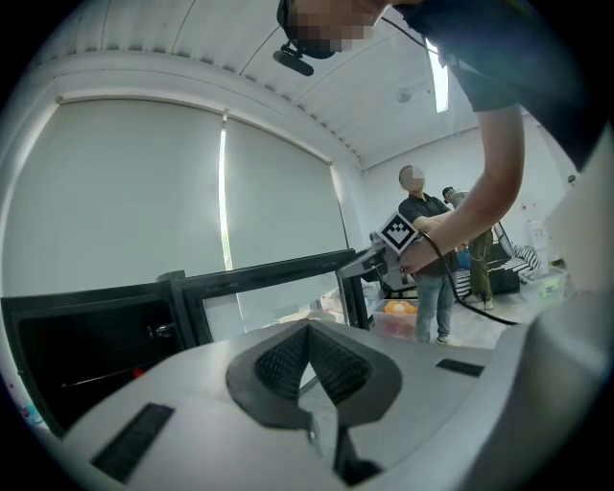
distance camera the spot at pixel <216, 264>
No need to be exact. Roughly 89 cm
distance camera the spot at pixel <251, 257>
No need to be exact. Roughly 110 cm
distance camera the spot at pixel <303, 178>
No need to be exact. Roughly 185 cm
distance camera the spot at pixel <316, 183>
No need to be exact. Roughly 206 cm
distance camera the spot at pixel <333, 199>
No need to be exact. Roughly 232 cm
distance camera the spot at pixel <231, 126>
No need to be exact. Roughly 117 cm
